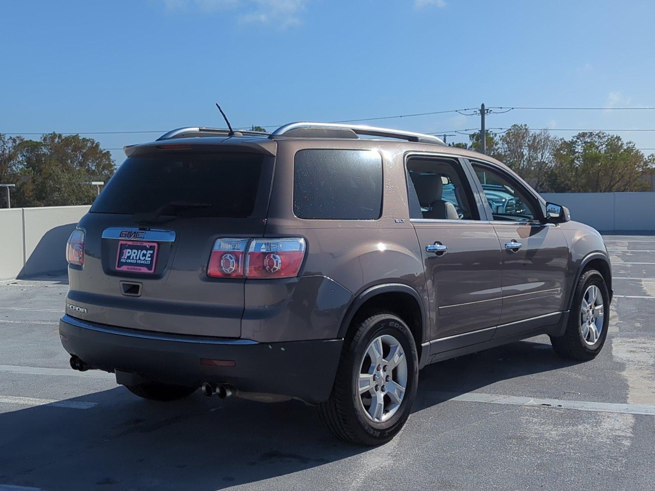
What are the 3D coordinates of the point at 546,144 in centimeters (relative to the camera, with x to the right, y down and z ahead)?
(2158, -999, 7362)

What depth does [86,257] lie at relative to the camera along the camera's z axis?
4.58 meters

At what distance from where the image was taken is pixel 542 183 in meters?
71.8

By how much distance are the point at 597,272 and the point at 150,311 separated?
441 cm

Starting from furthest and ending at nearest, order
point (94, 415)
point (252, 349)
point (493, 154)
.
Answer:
point (493, 154) > point (94, 415) > point (252, 349)

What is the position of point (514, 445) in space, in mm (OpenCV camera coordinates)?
(1133, 1213, 4527)

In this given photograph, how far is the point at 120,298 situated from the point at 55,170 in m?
63.0

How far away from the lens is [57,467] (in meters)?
4.21

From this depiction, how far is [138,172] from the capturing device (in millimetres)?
4684

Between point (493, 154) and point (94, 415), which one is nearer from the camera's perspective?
point (94, 415)

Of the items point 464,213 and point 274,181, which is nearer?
point 274,181

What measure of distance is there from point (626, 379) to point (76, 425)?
14.1 feet

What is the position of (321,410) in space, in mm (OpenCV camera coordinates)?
(-33, 972, 4395)

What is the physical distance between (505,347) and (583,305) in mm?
1085

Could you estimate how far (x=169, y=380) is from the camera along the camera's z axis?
422cm

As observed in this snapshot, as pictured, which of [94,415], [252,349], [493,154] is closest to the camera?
[252,349]

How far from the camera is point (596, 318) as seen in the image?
22.8 ft

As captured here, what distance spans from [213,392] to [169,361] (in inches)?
12.2

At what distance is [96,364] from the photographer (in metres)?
4.47

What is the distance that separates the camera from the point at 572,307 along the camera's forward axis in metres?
6.57

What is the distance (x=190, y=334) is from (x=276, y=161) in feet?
3.58

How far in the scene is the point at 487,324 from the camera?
18.3ft

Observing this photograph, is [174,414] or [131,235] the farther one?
[174,414]
